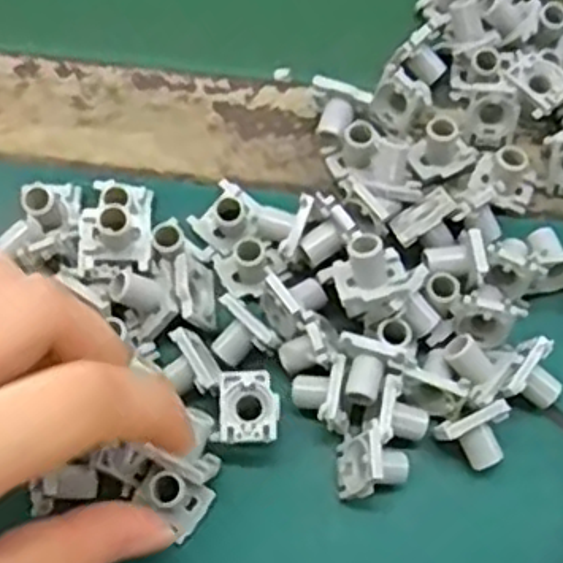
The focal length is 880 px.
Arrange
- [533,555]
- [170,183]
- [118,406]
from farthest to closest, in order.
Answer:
[170,183], [533,555], [118,406]

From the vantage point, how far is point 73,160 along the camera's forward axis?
304 mm

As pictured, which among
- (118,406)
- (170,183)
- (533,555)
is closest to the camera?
(118,406)

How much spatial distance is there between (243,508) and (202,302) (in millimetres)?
65

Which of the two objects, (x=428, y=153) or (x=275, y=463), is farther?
(x=428, y=153)

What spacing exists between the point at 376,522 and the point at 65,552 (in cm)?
9.1

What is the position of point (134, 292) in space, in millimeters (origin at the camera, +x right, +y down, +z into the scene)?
(-44, 4, 267)

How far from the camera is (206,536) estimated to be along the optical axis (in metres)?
0.255

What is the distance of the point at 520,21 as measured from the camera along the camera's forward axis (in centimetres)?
32.0

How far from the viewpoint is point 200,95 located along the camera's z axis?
1.036 ft

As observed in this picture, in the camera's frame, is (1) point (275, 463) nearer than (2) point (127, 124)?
Yes

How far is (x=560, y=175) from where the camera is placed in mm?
292

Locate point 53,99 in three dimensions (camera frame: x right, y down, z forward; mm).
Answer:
(-79, -62, 317)

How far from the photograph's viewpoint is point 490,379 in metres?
0.257

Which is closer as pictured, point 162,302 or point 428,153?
point 162,302

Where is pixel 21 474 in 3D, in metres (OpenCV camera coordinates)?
(-0.057, 0.042, 0.192)

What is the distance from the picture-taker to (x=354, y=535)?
0.255 metres

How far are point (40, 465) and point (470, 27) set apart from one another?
21.6 cm

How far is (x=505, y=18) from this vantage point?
0.319 meters

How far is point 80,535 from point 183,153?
13.9 cm

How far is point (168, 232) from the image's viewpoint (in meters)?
0.277

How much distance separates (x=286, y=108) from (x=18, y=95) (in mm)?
92
